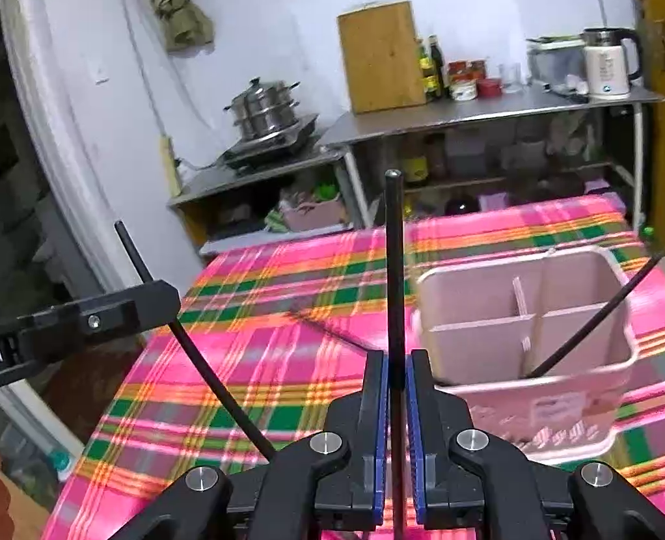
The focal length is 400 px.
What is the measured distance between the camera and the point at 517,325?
10.10 inches

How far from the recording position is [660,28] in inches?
32.18

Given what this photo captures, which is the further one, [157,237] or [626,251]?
[157,237]

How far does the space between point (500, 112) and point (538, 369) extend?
1134 mm

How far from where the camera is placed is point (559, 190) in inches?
49.14

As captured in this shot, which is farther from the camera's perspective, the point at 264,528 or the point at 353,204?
the point at 353,204

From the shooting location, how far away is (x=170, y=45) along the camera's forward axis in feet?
4.92

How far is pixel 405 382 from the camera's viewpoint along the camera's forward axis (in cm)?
10.8

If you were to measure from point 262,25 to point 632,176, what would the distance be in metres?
1.65

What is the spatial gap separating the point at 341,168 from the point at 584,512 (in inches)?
52.32

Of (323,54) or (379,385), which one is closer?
(379,385)

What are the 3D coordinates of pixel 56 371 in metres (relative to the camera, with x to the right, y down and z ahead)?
(-1.787, 0.636, 2.048)

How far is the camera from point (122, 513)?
1.136ft

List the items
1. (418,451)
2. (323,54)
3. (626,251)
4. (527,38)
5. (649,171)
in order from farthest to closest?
(323,54) → (527,38) → (649,171) → (626,251) → (418,451)

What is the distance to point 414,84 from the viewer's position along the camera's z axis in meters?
1.45

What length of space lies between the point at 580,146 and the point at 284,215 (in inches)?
47.17

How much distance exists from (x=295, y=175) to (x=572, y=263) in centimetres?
128.0

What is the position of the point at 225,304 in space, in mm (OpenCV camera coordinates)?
(-179, 56, 649)

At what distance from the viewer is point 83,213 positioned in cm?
122.3

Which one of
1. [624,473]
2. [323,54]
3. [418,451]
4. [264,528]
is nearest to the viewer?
[264,528]

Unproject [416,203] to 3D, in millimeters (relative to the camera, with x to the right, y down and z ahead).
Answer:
(363, -290, 1715)

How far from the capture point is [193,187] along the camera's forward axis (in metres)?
1.53

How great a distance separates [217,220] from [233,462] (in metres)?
1.43
